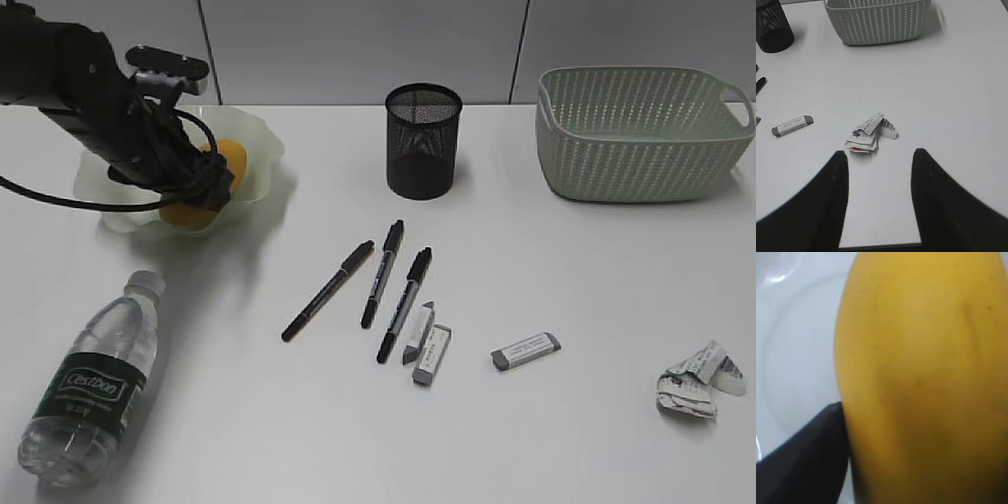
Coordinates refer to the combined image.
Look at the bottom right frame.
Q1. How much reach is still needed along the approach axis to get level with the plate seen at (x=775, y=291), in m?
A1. Still 0.069 m.

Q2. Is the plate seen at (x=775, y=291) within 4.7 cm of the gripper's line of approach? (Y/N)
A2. N

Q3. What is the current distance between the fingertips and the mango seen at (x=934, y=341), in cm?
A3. 4.7 cm in a straight line.

